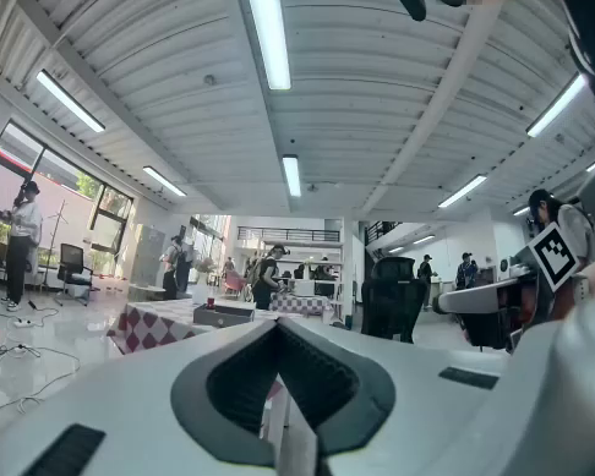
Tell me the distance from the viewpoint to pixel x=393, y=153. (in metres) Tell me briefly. About 2.59 metres from the camera.
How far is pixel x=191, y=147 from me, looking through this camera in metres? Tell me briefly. 2.56 metres from the camera.
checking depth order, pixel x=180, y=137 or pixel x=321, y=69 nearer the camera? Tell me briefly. pixel x=321, y=69
